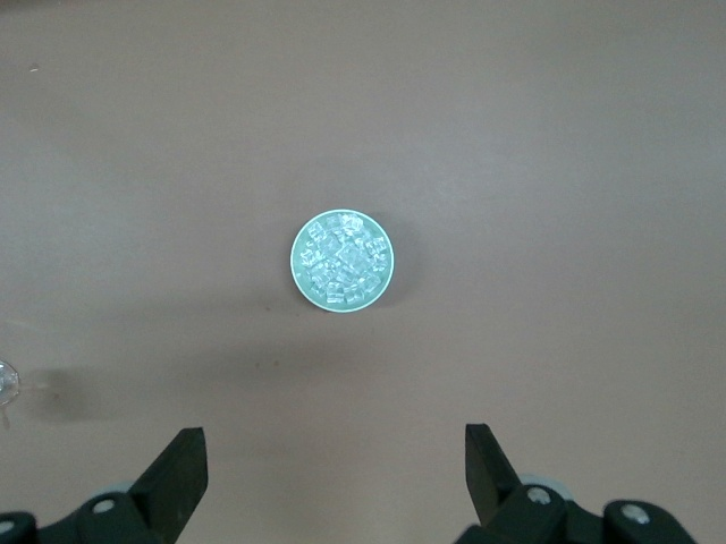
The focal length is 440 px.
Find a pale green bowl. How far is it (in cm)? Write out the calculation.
Pixel: (303, 243)
Endpoints: (290, 261), (394, 261)
Size in the image = 394 − 290 = 104 px
Real size ≈ 13.5 cm
Distance from the camera = focal length × real size ÷ size in the image = 440 × 13.5 ÷ 104 = 57.1 cm
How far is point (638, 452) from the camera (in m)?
0.648
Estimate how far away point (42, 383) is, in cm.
64.5
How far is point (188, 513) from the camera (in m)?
0.133
